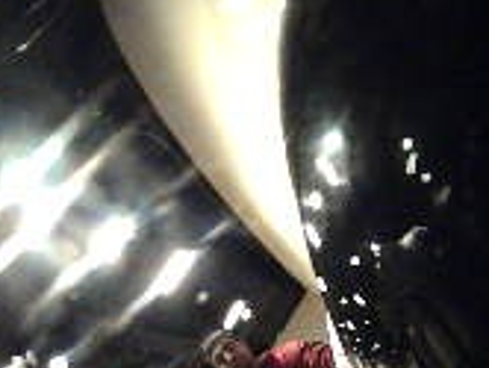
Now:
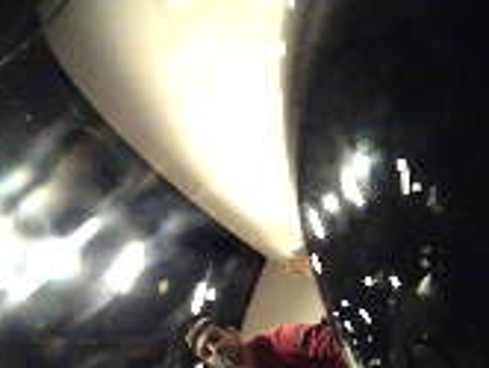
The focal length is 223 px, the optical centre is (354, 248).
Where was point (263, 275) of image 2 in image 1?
[299, 307]
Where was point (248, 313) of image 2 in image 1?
[278, 340]
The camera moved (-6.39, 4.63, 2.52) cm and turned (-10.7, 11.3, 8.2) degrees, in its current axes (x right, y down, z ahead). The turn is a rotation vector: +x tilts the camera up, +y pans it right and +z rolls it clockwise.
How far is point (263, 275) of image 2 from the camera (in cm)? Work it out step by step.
Same point in image 1: (299, 307)
Lens distortion: small
With the camera's turn undone = (299, 307) rotated by (10.7, -11.3, -8.2) degrees = (259, 277)
Disparity in x = 259 - 263 = -4 px, too small to triangulate
Depth by eye ~ 546.0 cm
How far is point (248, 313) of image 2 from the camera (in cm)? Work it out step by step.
Same point in image 1: (278, 340)
Lens distortion: too large to triangulate
Depth by eye ~ 528.4 cm
